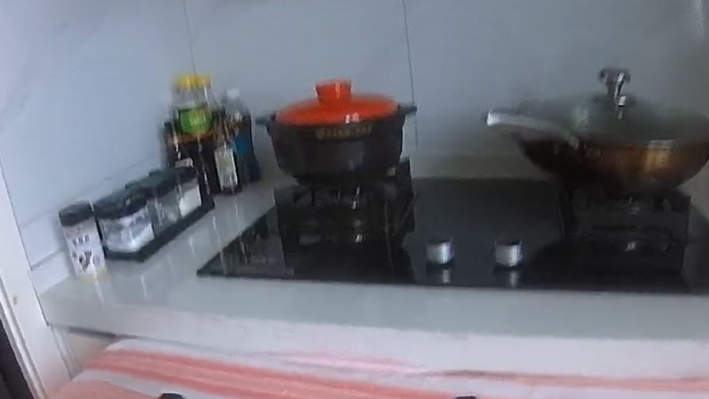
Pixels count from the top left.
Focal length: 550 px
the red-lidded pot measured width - 207 millimetres.
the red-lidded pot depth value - 776 millimetres.
